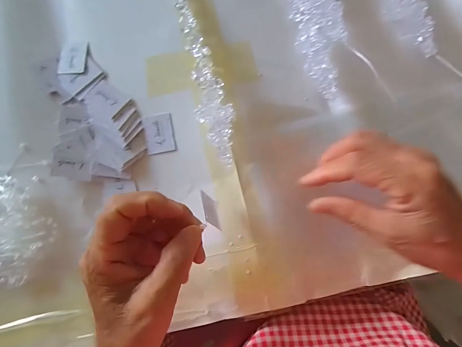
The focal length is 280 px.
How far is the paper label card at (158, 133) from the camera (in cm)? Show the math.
Endpoints: (156, 115), (162, 153)
True size ≈ 4.1 cm
Size in pixels = √((162 − 156)² + (153 − 115)²) = 38 px
Distance from the camera = focal length × true size / size in pixels = 280 × 4.1 / 38 = 30.2 cm
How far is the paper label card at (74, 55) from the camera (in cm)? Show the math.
Endpoints: (73, 42), (73, 74)
True size ≈ 3.7 cm
Size in pixels = 74 − 42 = 32 px
Distance from the camera = focal length × true size / size in pixels = 280 × 3.7 / 32 = 32.4 cm
